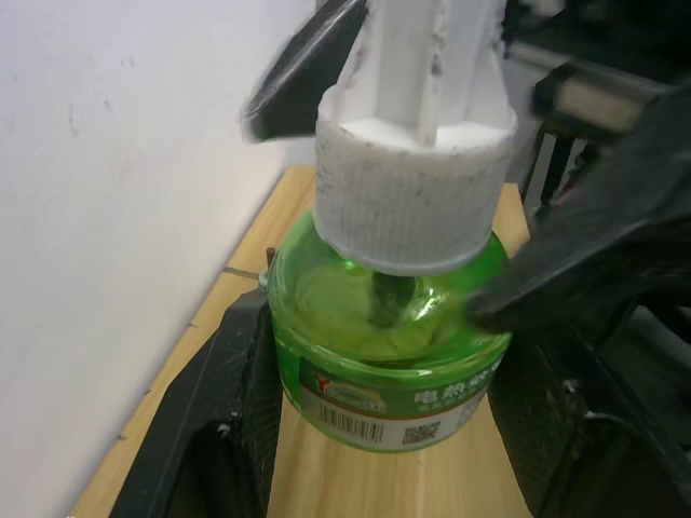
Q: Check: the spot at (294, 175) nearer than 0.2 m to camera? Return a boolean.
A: False
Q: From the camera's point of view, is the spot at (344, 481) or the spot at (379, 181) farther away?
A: The spot at (344, 481)
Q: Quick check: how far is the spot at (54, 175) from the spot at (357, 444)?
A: ~0.212 m
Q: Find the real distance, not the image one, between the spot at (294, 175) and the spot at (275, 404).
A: ~0.498 m
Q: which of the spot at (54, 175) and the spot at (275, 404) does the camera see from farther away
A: The spot at (54, 175)
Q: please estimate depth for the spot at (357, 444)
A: ~0.072 m
